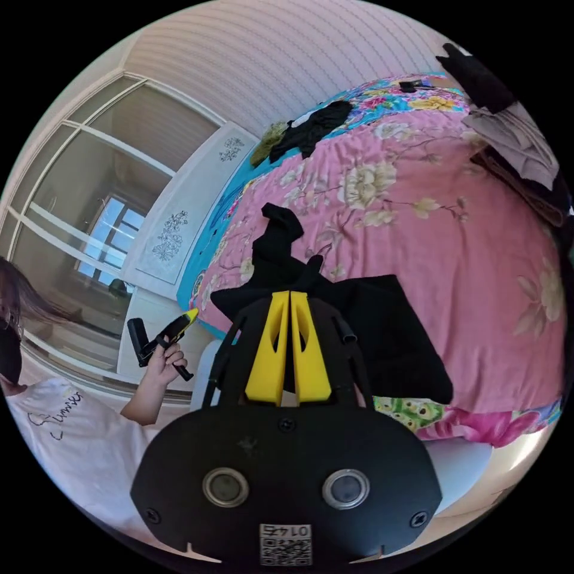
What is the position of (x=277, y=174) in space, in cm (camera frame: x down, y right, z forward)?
(-56.3, -5.9, 68.2)

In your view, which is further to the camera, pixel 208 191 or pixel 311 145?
pixel 208 191

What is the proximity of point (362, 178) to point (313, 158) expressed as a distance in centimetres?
30.7

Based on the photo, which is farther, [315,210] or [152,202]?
[152,202]

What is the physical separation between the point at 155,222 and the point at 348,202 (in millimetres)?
1449

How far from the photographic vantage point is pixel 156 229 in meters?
1.048

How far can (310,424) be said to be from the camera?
0.145 feet

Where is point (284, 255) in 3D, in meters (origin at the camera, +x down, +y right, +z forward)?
(-0.099, -0.015, 0.422)

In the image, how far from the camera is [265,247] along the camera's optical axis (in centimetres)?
47.0

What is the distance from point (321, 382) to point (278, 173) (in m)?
0.870

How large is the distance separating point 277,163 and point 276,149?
14.8 centimetres

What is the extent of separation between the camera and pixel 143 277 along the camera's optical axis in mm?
1001

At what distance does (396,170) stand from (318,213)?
23.5 centimetres

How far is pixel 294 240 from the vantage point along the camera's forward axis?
1.462ft

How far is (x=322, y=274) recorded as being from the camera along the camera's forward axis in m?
0.345

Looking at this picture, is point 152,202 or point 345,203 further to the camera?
point 152,202

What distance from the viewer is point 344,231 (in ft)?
1.121

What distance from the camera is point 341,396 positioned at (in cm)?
5.7

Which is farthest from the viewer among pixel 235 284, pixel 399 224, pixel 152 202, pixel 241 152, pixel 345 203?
pixel 241 152

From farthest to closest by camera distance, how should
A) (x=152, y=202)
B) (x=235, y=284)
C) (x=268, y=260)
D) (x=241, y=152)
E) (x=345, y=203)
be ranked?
(x=241, y=152)
(x=152, y=202)
(x=235, y=284)
(x=268, y=260)
(x=345, y=203)

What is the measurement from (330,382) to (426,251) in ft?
0.887

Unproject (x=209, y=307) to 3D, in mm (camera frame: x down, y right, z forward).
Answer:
(58, -344, 671)

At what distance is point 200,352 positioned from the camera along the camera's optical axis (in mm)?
1529
